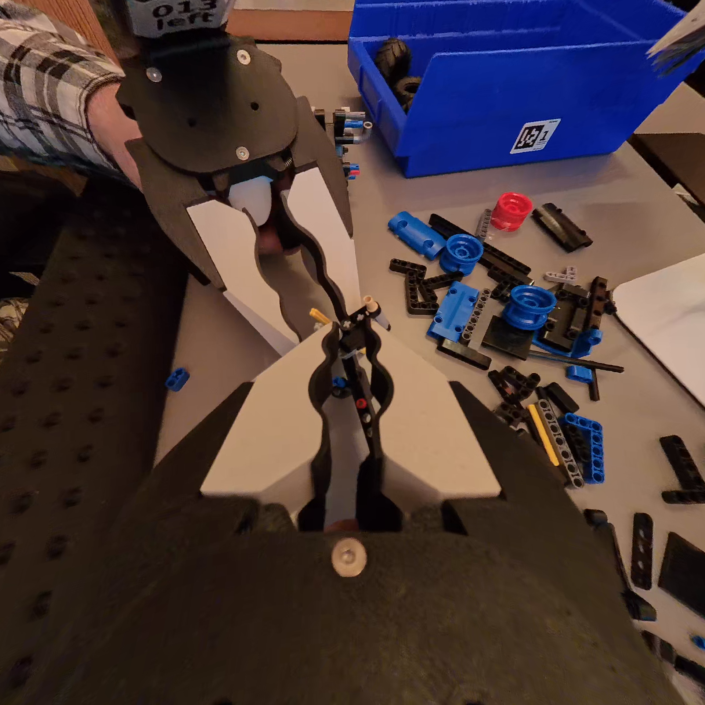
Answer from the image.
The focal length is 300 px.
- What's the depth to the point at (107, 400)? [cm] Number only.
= 17.7
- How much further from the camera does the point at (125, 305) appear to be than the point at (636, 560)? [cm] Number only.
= 4.5
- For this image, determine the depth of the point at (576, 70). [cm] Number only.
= 25.3
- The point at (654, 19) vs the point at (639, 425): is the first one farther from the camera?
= Yes
